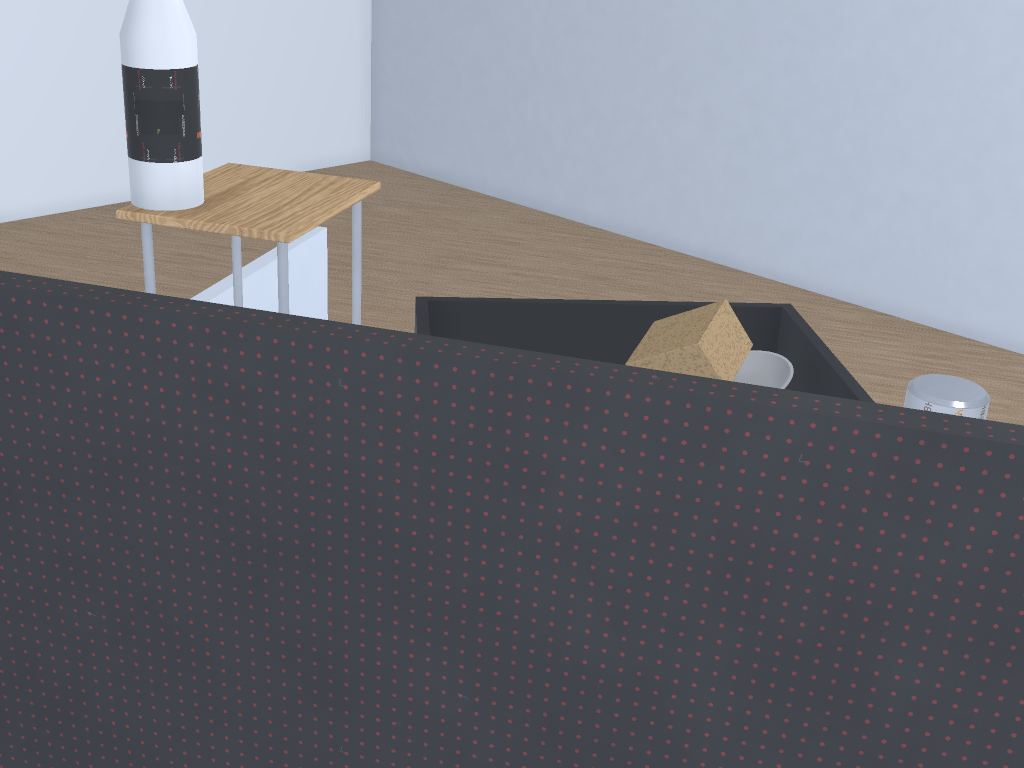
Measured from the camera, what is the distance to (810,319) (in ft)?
12.257

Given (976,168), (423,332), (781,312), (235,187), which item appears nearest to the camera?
(235,187)

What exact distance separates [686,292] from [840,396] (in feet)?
9.089

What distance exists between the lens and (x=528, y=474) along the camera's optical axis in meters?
0.543

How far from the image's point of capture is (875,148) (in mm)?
3708

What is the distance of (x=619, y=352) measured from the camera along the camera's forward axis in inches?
52.93

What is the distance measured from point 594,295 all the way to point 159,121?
2873mm

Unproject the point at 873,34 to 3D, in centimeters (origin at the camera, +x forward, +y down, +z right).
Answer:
(362.4, -100.1, 103.5)

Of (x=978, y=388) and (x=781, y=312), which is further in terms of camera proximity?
(x=781, y=312)

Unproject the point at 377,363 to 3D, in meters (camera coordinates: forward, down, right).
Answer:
(0.544, -0.009, -0.058)

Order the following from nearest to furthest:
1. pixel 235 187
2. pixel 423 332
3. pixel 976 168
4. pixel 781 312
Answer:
pixel 235 187, pixel 423 332, pixel 781 312, pixel 976 168

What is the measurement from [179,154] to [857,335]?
9.472ft

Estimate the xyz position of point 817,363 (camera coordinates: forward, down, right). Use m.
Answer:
(1.229, -0.020, 0.297)

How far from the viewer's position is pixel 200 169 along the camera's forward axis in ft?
3.473

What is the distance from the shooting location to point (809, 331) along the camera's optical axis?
50.19 inches

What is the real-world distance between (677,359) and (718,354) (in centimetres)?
3.7

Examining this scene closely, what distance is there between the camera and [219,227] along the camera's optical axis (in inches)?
40.09

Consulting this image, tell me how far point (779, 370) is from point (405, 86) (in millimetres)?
4037

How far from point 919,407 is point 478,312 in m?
0.446

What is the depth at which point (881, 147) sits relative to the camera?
3.694 meters

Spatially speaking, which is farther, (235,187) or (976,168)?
(976,168)

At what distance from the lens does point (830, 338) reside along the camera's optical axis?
3.595 metres

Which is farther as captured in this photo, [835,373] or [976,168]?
[976,168]
